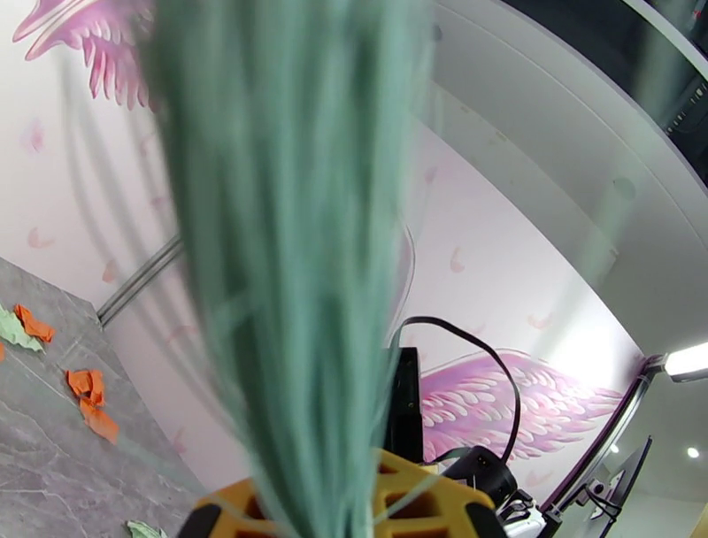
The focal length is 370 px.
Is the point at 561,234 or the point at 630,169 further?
the point at 561,234

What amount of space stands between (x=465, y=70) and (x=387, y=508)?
2.116 meters

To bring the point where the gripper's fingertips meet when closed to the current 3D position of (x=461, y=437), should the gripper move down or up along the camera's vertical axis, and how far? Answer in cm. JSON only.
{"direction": "down", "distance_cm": 26.9}

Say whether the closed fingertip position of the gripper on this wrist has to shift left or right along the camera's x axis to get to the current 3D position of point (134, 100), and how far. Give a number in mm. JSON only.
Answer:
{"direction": "left", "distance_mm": 331}

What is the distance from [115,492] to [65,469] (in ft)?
0.282

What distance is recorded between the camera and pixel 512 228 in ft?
2.607

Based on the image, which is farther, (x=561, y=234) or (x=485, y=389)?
(x=561, y=234)

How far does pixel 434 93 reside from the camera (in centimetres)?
196.1

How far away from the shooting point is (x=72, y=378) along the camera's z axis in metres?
0.436

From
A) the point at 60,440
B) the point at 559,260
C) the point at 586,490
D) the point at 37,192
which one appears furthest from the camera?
the point at 559,260

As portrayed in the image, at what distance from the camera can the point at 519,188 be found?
1.778m

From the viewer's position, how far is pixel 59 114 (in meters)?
0.365

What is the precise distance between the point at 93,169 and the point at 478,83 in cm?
188.3

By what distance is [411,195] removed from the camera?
2.710 feet

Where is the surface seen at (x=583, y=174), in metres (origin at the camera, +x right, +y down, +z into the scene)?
(1.242, -0.533, 1.564)

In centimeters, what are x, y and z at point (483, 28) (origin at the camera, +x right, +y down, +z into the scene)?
(68.1, -121.4, 139.7)

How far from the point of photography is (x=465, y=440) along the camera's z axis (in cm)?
66.1

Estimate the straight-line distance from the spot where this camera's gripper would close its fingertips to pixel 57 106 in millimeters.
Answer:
566

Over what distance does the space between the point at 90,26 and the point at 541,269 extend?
960 mm

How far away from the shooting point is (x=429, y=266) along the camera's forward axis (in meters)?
0.774

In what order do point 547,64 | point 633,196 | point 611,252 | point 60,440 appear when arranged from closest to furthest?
1. point 60,440
2. point 547,64
3. point 633,196
4. point 611,252

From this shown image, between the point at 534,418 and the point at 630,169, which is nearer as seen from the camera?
the point at 534,418

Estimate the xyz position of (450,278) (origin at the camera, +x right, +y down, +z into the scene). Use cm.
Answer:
(22.4, 0.1, 76.5)

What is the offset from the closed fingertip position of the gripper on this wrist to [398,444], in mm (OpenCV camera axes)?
(31, 54, 121)

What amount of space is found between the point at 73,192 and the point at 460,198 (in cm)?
80.1

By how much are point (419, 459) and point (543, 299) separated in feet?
2.187

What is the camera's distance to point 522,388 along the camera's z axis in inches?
26.95
